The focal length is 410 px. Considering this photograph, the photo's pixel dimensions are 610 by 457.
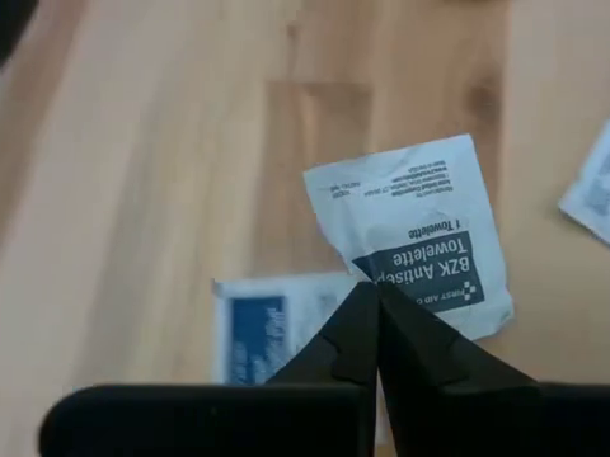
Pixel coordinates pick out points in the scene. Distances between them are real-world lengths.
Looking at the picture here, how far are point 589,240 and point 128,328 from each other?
14.6cm

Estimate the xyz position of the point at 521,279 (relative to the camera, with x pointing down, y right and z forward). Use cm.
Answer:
(1.5, 6.3, 11.5)

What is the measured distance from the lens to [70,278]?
0.496 feet

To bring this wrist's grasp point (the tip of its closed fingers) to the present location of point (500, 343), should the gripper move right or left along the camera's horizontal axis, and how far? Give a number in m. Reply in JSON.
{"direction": "right", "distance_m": 0.036}

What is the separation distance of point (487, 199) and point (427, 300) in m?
0.035

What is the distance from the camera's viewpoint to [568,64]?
0.128m

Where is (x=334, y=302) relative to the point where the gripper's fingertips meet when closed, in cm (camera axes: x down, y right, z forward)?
(0.3, -1.0, 1.8)

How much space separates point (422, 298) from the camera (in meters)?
0.115

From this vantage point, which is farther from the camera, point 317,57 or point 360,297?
point 317,57

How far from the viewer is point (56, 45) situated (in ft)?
0.603

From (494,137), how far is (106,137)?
142 millimetres

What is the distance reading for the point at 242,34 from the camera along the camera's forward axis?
16.2 cm

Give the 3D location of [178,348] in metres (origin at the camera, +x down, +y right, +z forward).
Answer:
(0.038, -0.040, 0.135)

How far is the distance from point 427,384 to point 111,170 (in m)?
0.141

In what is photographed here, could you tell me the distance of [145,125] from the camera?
0.161m

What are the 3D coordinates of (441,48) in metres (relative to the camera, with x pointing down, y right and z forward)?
(-0.063, 0.048, 0.140)

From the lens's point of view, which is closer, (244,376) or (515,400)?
(515,400)

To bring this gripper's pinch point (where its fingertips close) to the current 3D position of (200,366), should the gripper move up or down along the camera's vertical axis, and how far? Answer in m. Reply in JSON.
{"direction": "down", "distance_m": 0.023}

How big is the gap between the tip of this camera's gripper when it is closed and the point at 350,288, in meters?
0.019

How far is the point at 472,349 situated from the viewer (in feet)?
0.218

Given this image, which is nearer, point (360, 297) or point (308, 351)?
point (308, 351)

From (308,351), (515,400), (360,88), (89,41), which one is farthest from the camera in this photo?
(89,41)

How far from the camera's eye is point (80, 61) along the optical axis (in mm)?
178

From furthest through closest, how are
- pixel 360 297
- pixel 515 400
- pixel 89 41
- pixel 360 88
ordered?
pixel 89 41 → pixel 360 88 → pixel 360 297 → pixel 515 400

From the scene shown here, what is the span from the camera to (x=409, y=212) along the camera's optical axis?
12.2 cm

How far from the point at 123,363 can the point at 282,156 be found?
0.282 feet

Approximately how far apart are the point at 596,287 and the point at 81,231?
17.0 centimetres
